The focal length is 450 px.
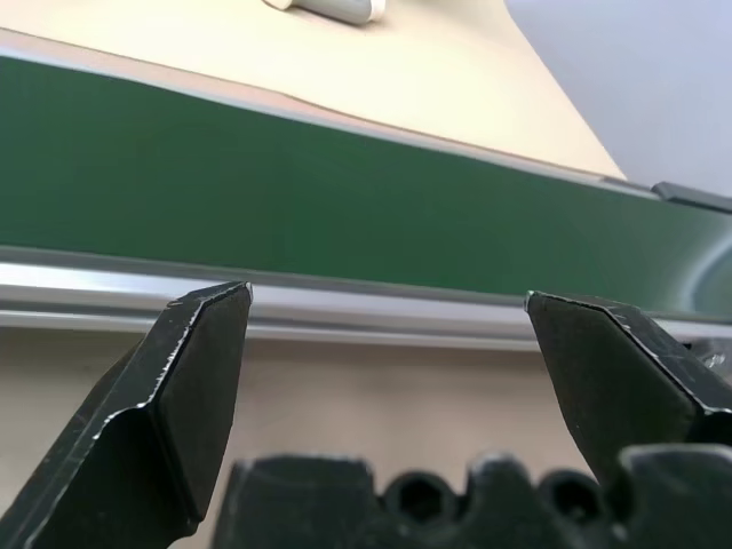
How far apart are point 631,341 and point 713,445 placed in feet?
0.054

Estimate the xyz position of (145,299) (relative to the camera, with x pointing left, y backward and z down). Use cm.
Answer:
(5.4, -11.3, 0.6)

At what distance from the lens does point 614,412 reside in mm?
72

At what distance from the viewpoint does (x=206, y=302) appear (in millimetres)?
78

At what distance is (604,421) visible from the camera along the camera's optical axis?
75 millimetres

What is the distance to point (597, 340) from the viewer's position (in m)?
0.077

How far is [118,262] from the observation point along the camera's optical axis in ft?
0.379

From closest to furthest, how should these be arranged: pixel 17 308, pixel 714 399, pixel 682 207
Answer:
pixel 714 399, pixel 17 308, pixel 682 207

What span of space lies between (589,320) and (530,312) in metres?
0.025

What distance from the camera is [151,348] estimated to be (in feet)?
0.215

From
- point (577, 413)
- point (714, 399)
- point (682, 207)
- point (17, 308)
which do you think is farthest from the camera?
point (682, 207)

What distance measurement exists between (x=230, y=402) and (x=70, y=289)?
2.16 inches

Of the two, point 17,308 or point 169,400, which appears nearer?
point 169,400

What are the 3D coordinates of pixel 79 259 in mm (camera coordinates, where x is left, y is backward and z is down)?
(71, -112, -4)

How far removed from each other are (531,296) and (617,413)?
0.036m

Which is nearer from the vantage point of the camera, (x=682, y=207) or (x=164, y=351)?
(x=164, y=351)

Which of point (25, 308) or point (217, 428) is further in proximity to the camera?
point (25, 308)

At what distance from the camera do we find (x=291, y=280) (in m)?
0.134

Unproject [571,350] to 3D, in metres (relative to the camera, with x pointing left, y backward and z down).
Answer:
(-0.040, -0.086, 0.015)

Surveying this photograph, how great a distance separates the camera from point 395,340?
14.3 cm

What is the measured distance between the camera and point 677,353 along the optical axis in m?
0.065

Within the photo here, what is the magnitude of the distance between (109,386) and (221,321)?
2.3 cm
